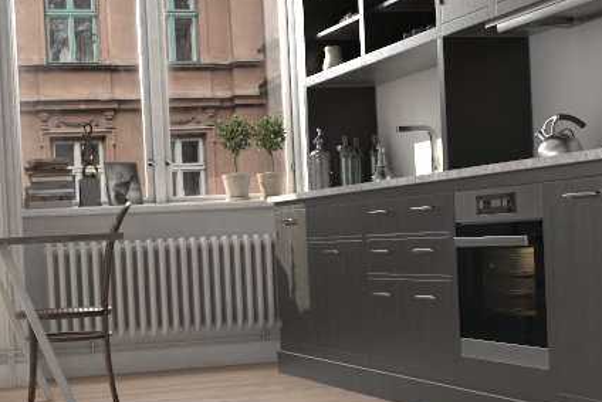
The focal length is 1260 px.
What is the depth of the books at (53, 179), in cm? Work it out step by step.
Opposite edges: (28, 179), (72, 179)
Actual size ≈ 24.9 cm
Apparent size = 72 − 28 = 44 px
Distance from the camera = focal length × actual size / apparent size = 1260 × 24.9 / 44 = 713.0 cm
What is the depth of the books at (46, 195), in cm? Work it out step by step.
Opposite edges: (25, 196), (73, 195)
Actual size ≈ 27.3 cm
Apparent size = √((73 − 25)² + (196 − 195)²) = 48 px
Distance from the camera = focal length × actual size / apparent size = 1260 × 27.3 / 48 = 716.6 cm
